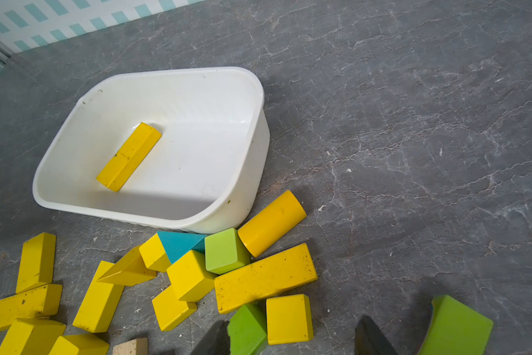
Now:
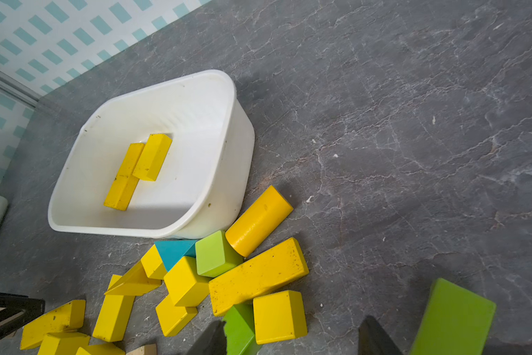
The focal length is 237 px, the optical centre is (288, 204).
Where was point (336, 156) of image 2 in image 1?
[349, 171]
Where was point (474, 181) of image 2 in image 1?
[473, 212]
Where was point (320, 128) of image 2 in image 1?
[335, 141]
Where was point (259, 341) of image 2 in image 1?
[270, 341]
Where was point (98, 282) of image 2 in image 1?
[80, 267]
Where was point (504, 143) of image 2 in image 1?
[499, 182]
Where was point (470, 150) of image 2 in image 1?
[471, 184]
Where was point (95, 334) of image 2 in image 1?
[76, 323]
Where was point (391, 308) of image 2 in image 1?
[394, 318]
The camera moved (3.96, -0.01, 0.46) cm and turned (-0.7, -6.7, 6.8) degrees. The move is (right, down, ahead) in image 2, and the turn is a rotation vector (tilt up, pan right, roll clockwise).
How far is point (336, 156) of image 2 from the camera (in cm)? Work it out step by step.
Same point in image 1: (349, 171)
Lens distortion: small
Corrected for the turn = (349, 171) rotated by (0.7, 6.7, -6.8) degrees = (375, 158)
Disparity in x = 375 − 336 = 39 px
Pixels from centre = 375 − 288 = 87 px
Depth = (focal length × move right − pixels from centre × move ahead) / disparity = (237 × 3.96 − 87 × 0.46) / 39 = (938.52 − 40.02) / 39 = 898.5 / 39 = 23.0 cm
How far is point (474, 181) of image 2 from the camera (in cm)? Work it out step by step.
Same point in image 1: (473, 212)
Lens distortion: small
Corrected for the turn = (473, 212) rotated by (0.7, 6.7, -6.8) degrees = (522, 184)
Disparity in x = 522 − 474 = 48 px
Pixels from centre = 522 − 288 = 234 px
Depth = (focal length × move right − pixels from centre × move ahead) / disparity = (237 × 3.96 − 234 × 0.46) / 48 = (938.52 − 107.64) / 48 = 830.88 / 48 = 17.3 cm
